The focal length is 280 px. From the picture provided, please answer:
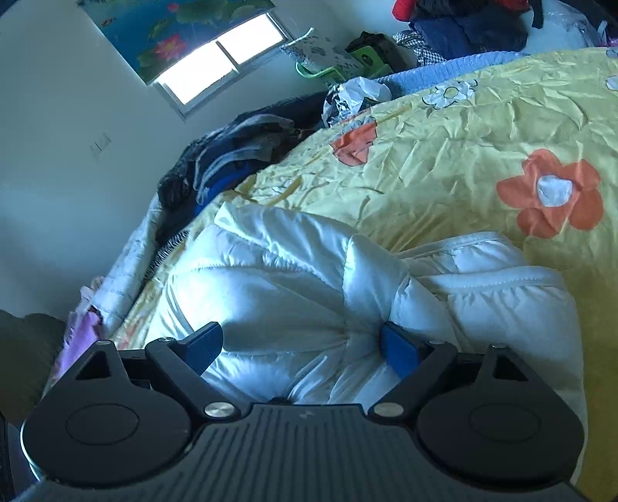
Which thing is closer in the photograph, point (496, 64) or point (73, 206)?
point (496, 64)

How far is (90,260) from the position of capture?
159.4cm

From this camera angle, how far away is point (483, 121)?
252mm

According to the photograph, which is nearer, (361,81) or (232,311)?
(232,311)

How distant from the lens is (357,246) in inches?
4.76

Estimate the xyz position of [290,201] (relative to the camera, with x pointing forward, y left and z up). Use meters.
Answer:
(0.404, 0.020, 0.081)

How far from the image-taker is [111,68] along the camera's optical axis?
1.292 m

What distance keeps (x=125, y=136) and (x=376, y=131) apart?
1.817 m

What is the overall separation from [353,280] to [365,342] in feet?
0.088

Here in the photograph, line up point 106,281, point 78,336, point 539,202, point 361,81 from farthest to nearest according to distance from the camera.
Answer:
1. point 106,281
2. point 78,336
3. point 361,81
4. point 539,202

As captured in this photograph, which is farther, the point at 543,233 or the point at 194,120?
the point at 194,120

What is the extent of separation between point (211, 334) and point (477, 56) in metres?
0.606

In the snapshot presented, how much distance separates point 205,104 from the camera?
1711mm

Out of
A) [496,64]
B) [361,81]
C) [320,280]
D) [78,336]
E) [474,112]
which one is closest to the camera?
[320,280]

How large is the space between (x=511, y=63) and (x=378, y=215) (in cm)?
39.2

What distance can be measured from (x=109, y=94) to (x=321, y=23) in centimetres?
178.4

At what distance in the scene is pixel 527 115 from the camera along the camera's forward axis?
209mm

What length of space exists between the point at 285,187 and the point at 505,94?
0.363m

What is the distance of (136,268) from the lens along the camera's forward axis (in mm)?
767

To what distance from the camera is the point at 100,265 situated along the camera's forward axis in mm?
1637

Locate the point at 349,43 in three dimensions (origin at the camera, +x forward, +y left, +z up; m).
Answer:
(2.015, -0.404, 1.928)

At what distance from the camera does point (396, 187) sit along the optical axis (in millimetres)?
274

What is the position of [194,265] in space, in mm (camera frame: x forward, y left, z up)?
(156, 62, -4)
